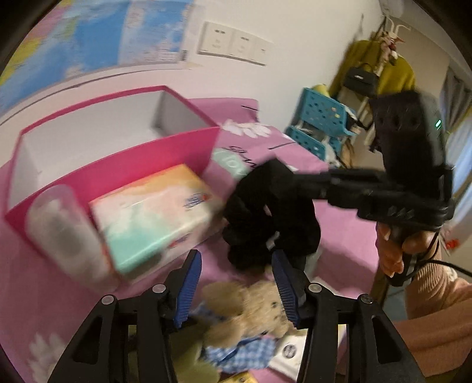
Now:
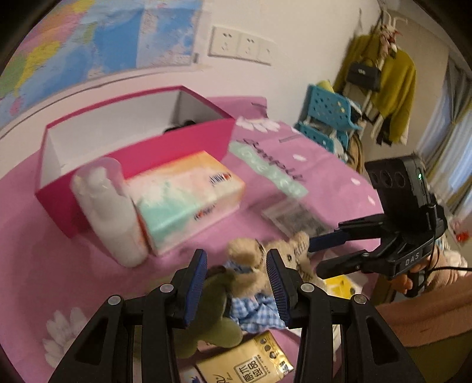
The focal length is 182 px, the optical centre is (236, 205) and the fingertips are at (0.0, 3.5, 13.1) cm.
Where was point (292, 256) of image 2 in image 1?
[277, 301]
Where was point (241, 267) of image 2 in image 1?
[217, 316]
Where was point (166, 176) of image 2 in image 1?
[137, 197]
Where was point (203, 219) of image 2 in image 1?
[176, 247]
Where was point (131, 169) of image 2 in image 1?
[100, 188]
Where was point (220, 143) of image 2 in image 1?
[201, 155]
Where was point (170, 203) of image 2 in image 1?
[139, 232]
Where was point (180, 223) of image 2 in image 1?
[148, 256]
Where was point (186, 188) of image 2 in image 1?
[158, 213]
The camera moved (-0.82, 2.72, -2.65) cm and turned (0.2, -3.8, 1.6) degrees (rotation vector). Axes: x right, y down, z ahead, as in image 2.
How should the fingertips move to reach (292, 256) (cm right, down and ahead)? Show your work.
Match in image 1: (277, 301)
Lens distortion: too large to triangulate
Depth ~ 16.3 cm
Right of the camera ~ 5.3 cm
Down from the camera ~ 4.9 cm
From the fingertips = (right, down, depth) - fingertips = (5.3, 4.9, 16.3) - (0.0, 3.5, 13.1) = (5.3, 1.4, 3.2) cm
Would the fingertips close on that exact spot? no
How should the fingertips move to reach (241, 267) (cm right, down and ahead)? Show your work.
Match in image 1: (217, 316)
Lens distortion: too large to triangulate
Depth ~ 13.1 cm
Right of the camera ~ 0.4 cm
Down from the camera ~ 4.7 cm
From the fingertips = (right, down, depth) - fingertips = (0.4, 4.7, 13.1) - (0.0, 3.5, 13.1) = (0.4, 1.2, 0.0) cm
Would the fingertips close on that exact spot? maybe
